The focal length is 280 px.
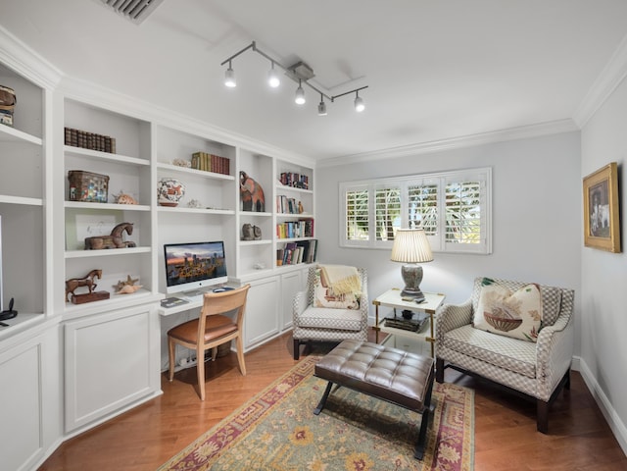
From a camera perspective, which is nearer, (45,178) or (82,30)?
(82,30)

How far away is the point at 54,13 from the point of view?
1289mm

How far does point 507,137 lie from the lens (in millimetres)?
2926

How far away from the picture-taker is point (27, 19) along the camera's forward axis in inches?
52.4

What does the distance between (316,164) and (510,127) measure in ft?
7.79

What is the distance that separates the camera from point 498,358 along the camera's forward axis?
2086 millimetres

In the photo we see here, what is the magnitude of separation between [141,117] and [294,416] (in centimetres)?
256

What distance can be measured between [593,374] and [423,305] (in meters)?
1.39

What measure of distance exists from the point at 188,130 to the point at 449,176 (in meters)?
2.78

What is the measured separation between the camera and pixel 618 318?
1.88 meters

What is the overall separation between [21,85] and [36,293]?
50.5 inches

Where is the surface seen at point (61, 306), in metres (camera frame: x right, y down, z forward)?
(-1.63, 0.46, 1.84)

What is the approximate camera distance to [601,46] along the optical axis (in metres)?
1.56

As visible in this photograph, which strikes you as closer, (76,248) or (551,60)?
(551,60)

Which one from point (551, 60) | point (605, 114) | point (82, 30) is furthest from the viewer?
point (605, 114)

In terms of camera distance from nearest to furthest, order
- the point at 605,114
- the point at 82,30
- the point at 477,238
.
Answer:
1. the point at 82,30
2. the point at 605,114
3. the point at 477,238

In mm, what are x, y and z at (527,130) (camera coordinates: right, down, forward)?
(2114, -1040, 2811)

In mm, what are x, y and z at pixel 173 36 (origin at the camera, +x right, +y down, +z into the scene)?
(-714, -1014, 1455)

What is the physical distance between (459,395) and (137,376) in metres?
2.56

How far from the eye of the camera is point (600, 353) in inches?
86.9

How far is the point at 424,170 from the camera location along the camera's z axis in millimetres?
3420

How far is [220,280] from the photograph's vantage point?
9.70ft
